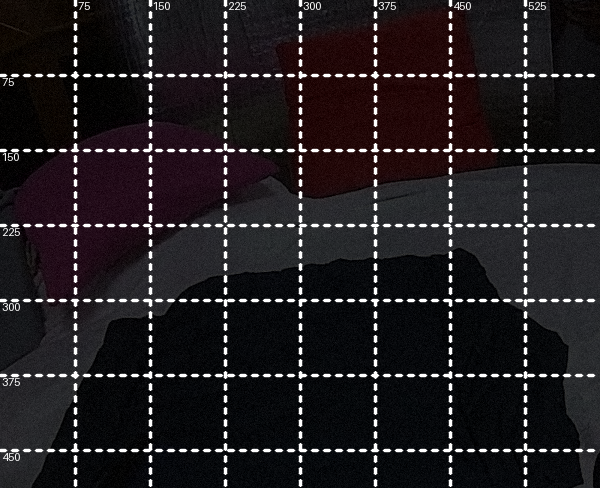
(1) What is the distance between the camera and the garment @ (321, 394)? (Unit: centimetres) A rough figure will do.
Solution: approx. 44 cm
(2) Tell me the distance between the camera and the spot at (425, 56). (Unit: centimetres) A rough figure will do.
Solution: approx. 101 cm
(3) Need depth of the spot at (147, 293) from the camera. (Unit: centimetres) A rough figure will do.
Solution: approx. 80 cm
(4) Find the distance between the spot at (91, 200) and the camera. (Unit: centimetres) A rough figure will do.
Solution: approx. 76 cm
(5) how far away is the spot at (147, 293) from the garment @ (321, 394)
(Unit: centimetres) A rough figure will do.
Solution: approx. 45 cm
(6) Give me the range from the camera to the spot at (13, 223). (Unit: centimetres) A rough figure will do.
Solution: approx. 85 cm
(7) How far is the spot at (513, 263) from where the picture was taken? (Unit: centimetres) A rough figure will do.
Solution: approx. 62 cm
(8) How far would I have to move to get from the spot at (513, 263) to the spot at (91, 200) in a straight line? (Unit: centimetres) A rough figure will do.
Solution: approx. 60 cm
